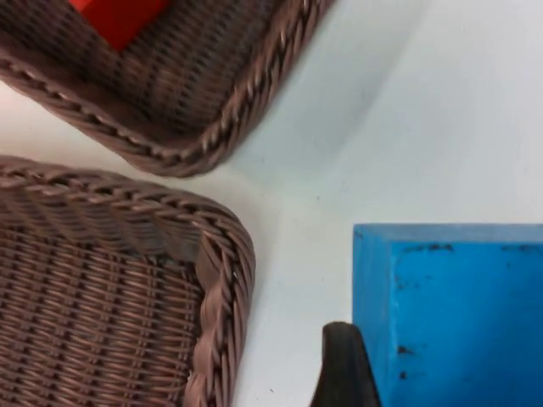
Along the viewing direction, how far away is the blue cube at (454, 314)? Tell me briefly.
80 millimetres or so.
Could you check which is nearer to the camera, the surface at (144, 318) or the surface at (538, 341)? Tell me briefly.
Should be the surface at (538, 341).
Compute the depth of the surface at (457, 348) in camera coordinates. Tell me briefly.
Maybe 79 millimetres.
dist the blue cube at (454, 314) to the surface at (296, 291)? Tell me briefly.
My estimate is 228 millimetres.
is the surface at (498, 385) further away than 54 millimetres from cam
Reply YES or NO.
YES.
